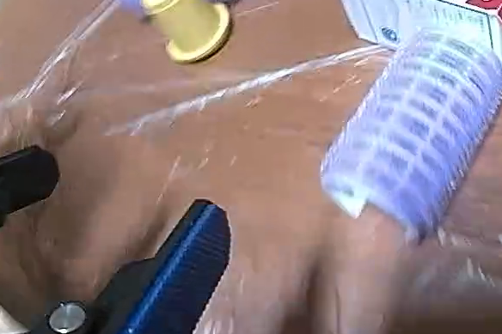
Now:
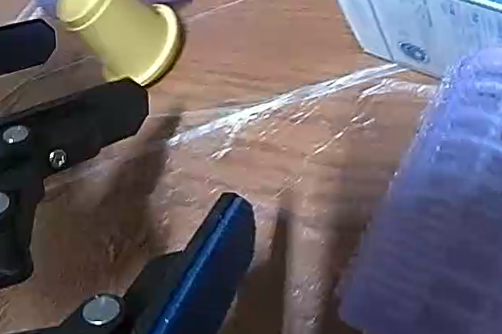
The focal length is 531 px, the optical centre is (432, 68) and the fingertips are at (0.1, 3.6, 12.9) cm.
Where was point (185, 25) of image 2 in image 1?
[233, 18]
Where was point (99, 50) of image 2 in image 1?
[168, 32]
